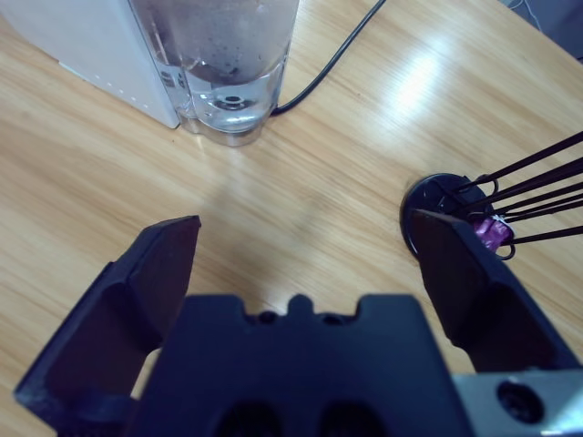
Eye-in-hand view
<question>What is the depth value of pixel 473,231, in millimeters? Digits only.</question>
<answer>87</answer>
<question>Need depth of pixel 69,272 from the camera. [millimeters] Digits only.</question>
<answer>214</answer>
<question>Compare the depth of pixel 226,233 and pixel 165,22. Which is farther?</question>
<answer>pixel 226,233</answer>
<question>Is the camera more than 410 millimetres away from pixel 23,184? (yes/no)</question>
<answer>no</answer>
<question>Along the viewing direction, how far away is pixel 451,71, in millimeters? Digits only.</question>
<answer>328</answer>
